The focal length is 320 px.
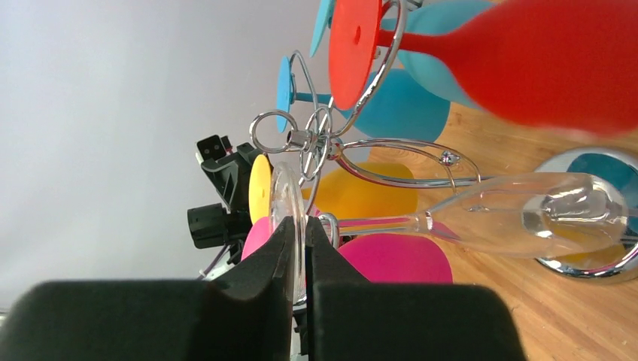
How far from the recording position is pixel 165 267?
87.0 cm

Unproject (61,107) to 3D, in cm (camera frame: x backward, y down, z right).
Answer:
(-69.9, -15.6, -55.6)

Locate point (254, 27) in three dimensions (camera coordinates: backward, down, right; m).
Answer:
(-0.750, -0.353, -0.143)

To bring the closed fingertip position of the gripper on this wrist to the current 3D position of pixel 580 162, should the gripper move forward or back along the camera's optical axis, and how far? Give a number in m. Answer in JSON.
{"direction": "forward", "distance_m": 0.191}

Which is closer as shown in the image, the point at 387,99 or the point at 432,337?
the point at 432,337

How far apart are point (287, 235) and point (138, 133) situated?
2.534ft

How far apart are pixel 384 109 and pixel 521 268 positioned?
27.5 centimetres

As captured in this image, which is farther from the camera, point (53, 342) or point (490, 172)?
point (490, 172)

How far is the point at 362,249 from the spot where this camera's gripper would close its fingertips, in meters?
0.141

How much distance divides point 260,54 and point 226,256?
0.478 m

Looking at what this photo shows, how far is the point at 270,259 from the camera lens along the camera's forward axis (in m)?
0.091

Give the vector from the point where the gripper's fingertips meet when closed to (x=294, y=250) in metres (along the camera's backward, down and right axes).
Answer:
(0.046, 0.003, -0.001)

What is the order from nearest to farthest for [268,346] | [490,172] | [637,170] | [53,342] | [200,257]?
[53,342] < [268,346] < [637,170] < [490,172] < [200,257]

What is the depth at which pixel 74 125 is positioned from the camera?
716 mm

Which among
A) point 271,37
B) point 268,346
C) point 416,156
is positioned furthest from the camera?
point 271,37

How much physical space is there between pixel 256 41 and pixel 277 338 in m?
0.794

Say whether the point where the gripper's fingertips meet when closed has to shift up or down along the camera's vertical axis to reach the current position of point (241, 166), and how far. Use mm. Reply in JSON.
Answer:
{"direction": "up", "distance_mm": 37}

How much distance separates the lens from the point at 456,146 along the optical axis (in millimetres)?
557

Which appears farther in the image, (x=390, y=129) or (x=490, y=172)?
(x=490, y=172)

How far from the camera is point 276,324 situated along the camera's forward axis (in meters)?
0.062

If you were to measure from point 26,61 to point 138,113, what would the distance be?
22.1cm

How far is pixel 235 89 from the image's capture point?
78.2 cm

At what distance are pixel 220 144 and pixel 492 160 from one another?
429 millimetres

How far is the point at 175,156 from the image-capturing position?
0.792 m

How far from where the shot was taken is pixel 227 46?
29.47 inches

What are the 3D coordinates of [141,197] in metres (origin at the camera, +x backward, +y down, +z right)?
(-0.801, 0.046, -0.434)

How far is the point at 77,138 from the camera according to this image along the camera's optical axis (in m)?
0.726
